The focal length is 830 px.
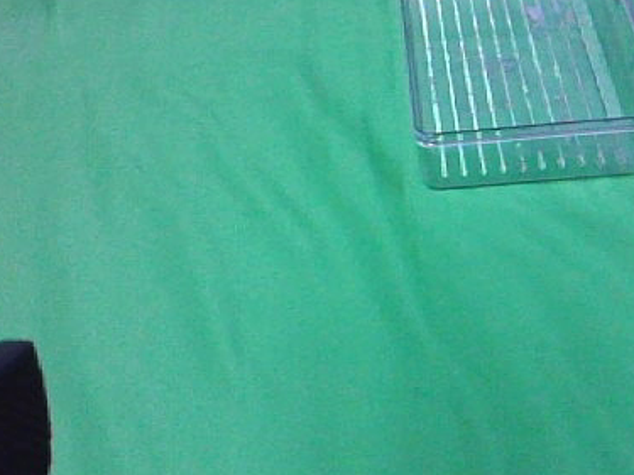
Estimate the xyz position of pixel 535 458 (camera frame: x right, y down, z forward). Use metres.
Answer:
(0.094, 0.095, 0.363)

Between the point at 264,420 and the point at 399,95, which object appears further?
the point at 399,95

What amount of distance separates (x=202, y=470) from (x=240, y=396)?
36 millimetres

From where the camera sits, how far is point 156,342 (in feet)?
1.376

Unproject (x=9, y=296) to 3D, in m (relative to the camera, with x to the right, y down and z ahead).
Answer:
(-0.156, 0.029, 0.446)

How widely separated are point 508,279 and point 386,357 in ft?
0.244

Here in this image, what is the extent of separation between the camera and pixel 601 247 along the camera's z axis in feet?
1.380

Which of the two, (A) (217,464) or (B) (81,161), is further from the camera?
(B) (81,161)

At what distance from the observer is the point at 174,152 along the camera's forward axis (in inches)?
19.42

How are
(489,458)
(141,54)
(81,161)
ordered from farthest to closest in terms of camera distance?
1. (141,54)
2. (81,161)
3. (489,458)

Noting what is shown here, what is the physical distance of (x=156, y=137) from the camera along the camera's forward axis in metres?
0.501

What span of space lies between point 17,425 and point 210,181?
0.366 m

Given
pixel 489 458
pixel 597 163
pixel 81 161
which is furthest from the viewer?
pixel 81 161

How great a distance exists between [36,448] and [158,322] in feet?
1.008

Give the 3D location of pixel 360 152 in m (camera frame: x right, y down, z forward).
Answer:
(0.025, -0.049, 0.477)

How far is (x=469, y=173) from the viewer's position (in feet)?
1.451

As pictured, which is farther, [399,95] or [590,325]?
[399,95]

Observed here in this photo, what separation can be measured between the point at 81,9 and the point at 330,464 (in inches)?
14.57

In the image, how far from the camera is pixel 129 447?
390mm

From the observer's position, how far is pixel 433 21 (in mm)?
537

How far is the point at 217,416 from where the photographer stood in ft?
1.290

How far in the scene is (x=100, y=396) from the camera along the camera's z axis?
0.407 meters

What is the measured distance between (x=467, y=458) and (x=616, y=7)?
0.278 m
